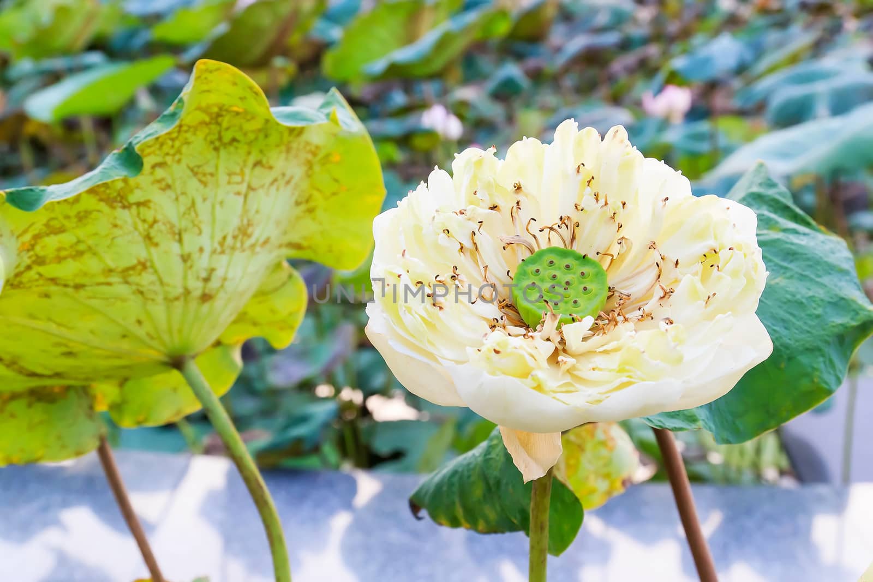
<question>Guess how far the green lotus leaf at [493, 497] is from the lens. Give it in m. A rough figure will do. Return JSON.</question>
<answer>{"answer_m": 0.56}</answer>
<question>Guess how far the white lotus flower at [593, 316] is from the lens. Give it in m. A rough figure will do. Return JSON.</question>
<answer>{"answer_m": 0.45}</answer>
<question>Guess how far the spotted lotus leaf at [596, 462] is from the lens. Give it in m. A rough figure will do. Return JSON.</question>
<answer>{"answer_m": 0.65}</answer>
